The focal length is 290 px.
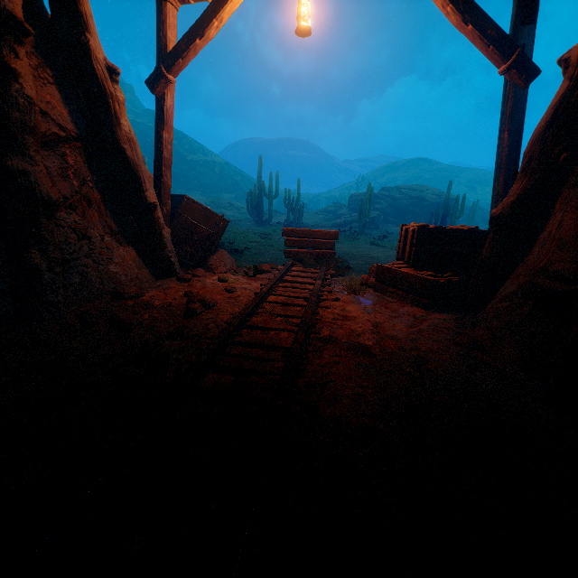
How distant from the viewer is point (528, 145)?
9.45ft

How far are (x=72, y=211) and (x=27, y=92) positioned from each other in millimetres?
1180

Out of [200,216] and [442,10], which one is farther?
[200,216]

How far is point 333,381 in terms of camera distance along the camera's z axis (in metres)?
2.29

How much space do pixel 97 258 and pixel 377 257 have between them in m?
9.64

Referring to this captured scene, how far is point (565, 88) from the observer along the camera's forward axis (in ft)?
8.17

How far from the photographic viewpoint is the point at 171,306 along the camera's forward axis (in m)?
3.53

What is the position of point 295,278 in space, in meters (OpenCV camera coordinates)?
(0.12, -0.19, 5.16)

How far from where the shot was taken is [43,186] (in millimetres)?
2547

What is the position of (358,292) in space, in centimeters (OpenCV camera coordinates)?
(109, 5, 449)

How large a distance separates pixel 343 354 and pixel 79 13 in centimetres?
411

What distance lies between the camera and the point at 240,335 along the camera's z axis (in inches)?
114

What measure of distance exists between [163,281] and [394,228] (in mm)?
26706

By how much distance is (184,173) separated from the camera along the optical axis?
49.8m

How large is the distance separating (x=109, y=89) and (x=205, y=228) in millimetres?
2696

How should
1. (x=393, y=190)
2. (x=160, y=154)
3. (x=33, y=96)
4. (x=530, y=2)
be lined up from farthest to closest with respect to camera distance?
(x=393, y=190) → (x=160, y=154) → (x=530, y=2) → (x=33, y=96)

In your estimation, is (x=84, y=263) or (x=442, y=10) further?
(x=442, y=10)

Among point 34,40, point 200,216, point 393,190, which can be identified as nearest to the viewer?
point 34,40

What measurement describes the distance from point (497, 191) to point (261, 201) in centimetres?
2249

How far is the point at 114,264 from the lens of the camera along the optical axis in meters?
3.65

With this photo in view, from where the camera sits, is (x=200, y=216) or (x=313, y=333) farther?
(x=200, y=216)

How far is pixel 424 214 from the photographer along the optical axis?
2942 centimetres

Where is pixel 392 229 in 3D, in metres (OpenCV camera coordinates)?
(9.66, -5.52, 26.98)
